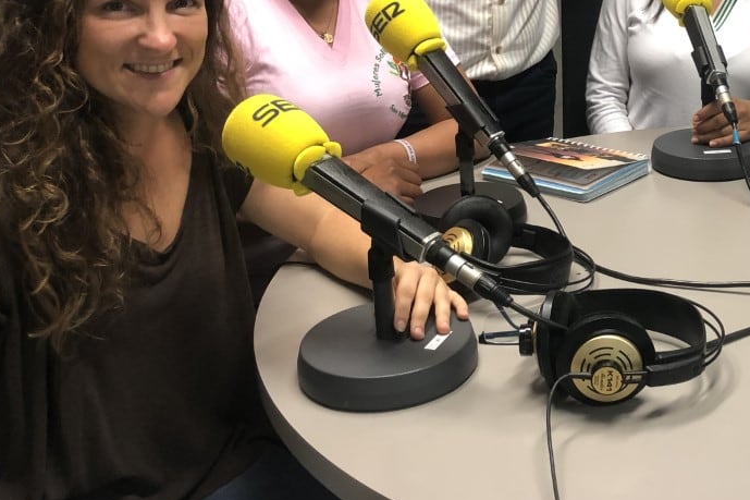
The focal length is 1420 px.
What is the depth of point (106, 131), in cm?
123.4
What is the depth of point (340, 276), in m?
1.348
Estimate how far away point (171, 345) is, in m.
1.264
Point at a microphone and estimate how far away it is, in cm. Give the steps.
Location: (336, 184)
Edge pixels: (234, 111), (509, 304)
Size in the image = √((509 − 234)² + (304 − 111)²) = 336 px
True size ≈ 25.8 cm
Depth = focal length × true size ÷ size in the image = 1420 × 25.8 ÷ 336 = 109.0 cm
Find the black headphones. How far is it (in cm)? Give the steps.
Location: (615, 341)
Edge pixels: (518, 343), (717, 344)
Size in the image = √((717 − 518)² + (344 − 343)²) = 199 px
True size ≈ 15.4 cm
Depth = focal length × true size ÷ size in the image = 1420 × 15.4 ÷ 199 = 109.9 cm
